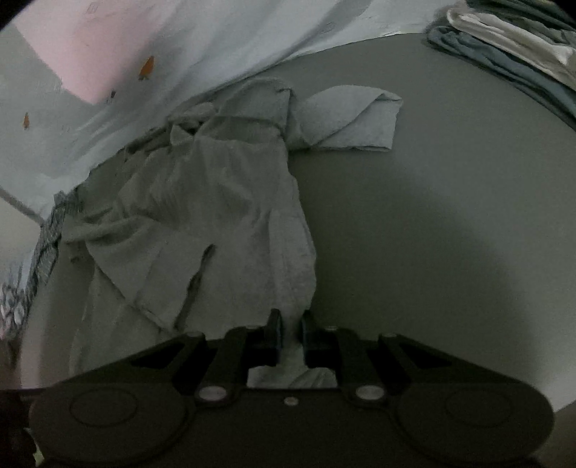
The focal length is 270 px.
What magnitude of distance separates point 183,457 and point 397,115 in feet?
1.088

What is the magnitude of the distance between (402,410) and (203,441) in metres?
0.041

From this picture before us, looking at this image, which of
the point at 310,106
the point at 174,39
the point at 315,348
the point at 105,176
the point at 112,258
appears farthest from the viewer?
the point at 105,176

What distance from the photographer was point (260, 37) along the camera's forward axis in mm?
423

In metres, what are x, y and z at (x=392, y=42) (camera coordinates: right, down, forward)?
(0.201, -0.416, 0.388)

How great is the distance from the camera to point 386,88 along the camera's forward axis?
0.305 m

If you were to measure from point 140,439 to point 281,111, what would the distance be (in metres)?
0.308

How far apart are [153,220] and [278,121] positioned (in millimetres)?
174

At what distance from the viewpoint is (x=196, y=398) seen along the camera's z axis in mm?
51

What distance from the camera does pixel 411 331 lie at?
0.538 ft

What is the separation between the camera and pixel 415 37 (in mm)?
385

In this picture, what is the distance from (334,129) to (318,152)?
0.109ft

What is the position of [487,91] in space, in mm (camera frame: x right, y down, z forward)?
(270, -218, 243)

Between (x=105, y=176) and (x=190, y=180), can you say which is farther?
(x=105, y=176)

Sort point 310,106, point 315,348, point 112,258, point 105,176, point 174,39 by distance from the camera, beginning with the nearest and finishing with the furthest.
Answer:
point 315,348 → point 112,258 → point 310,106 → point 174,39 → point 105,176

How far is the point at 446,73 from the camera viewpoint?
0.289 metres

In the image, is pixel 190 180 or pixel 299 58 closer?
pixel 190 180

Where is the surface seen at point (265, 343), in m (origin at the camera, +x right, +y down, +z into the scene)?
(-0.010, 0.034, 0.092)

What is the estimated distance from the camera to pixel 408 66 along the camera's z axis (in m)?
0.322

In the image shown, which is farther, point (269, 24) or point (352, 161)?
point (269, 24)

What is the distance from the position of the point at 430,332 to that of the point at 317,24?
58.2 centimetres

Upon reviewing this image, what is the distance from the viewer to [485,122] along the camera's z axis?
22.0cm

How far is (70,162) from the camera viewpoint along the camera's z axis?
544 mm
